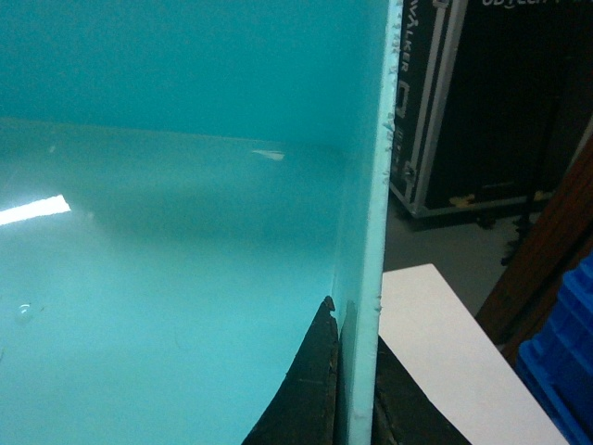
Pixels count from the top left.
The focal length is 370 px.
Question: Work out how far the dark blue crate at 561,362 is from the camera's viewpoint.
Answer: around 55.9 centimeters

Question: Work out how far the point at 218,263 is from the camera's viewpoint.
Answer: around 17.6 centimeters

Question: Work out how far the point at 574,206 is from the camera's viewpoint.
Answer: around 81.3 centimeters

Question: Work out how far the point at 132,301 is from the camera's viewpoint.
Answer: around 16.9 centimeters

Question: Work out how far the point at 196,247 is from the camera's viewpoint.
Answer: around 17.9 centimeters

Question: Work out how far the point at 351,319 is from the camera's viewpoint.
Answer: around 7.9 centimeters

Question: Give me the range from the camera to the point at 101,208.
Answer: around 18.8 centimeters

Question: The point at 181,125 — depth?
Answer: around 20.4 centimeters

